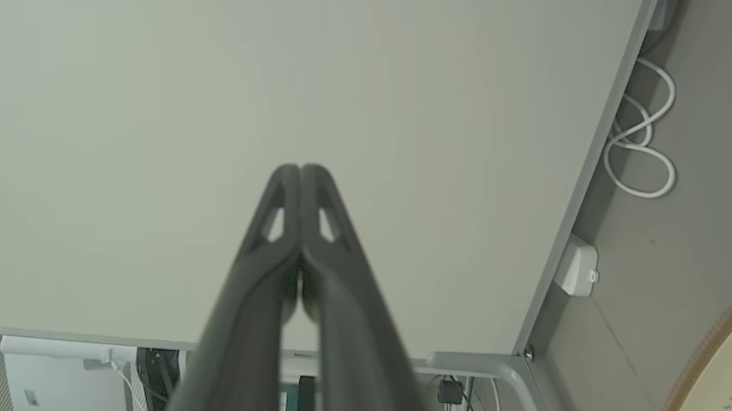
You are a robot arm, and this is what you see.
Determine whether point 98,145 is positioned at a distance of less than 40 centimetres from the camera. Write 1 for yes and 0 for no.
0
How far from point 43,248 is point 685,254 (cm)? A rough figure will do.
about 101 centimetres
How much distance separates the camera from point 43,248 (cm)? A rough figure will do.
about 80 centimetres
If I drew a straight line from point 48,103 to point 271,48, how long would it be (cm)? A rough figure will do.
about 35 centimetres
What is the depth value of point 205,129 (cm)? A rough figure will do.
about 70 centimetres
